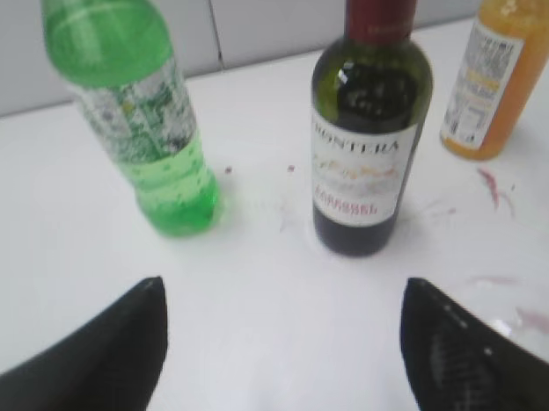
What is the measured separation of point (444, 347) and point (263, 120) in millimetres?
382

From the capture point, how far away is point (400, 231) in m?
0.34

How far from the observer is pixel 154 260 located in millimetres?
342

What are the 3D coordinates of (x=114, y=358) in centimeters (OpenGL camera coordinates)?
(-3.2, -3.1, -8.8)

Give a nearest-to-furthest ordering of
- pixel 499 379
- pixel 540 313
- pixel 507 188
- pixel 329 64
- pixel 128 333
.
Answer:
pixel 499 379 → pixel 128 333 → pixel 329 64 → pixel 540 313 → pixel 507 188

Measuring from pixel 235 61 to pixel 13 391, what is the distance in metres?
0.50

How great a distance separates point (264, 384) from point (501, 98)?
0.920ft

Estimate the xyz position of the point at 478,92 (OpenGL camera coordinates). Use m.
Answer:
(0.165, 0.092, -0.350)

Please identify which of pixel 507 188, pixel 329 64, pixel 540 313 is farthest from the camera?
pixel 507 188

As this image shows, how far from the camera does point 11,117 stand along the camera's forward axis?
47.6 cm

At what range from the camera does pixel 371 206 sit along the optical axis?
0.28m

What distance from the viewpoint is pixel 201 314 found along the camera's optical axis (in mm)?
309

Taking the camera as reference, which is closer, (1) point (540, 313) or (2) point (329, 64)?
(2) point (329, 64)

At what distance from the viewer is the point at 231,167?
40.6 cm

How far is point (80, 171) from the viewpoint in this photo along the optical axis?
16.41 inches

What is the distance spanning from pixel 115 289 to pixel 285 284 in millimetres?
127

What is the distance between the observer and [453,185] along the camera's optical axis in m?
0.37

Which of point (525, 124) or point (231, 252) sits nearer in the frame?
point (231, 252)

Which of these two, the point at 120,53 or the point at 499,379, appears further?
the point at 120,53

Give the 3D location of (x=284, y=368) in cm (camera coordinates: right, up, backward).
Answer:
(0.7, -10.5, -28.2)

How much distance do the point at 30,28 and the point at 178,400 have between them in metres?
0.38

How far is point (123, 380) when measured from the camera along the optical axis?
0.09 metres

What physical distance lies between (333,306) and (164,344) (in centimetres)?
20.4
